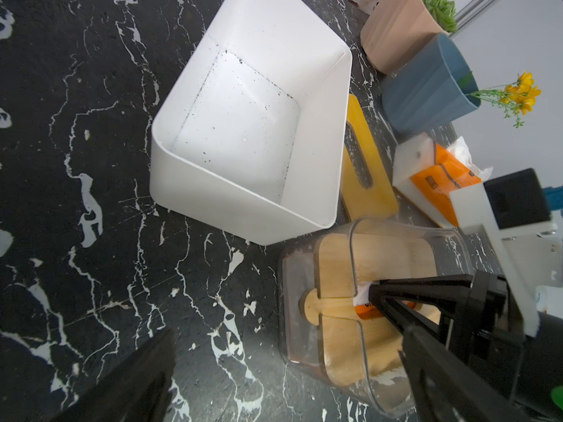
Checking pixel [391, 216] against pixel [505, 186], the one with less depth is pixel [505, 186].
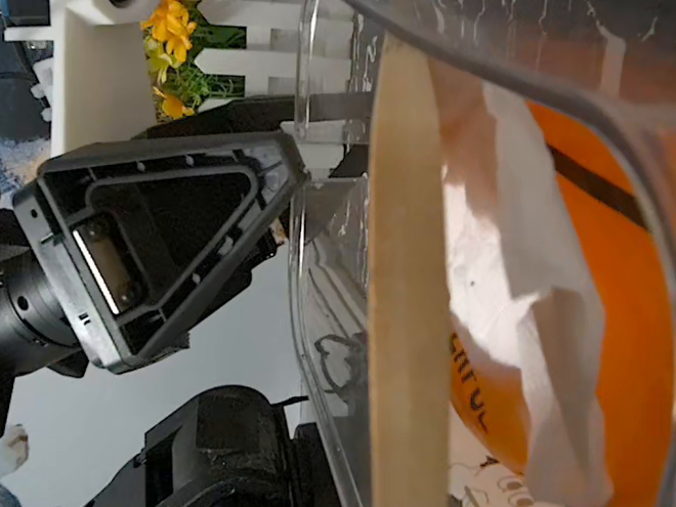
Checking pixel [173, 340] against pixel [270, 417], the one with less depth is pixel [173, 340].
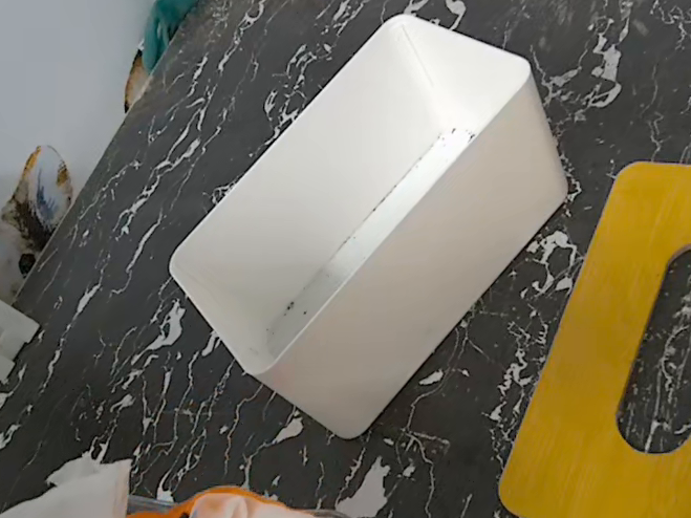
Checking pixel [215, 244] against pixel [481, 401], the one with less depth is pixel [481, 401].
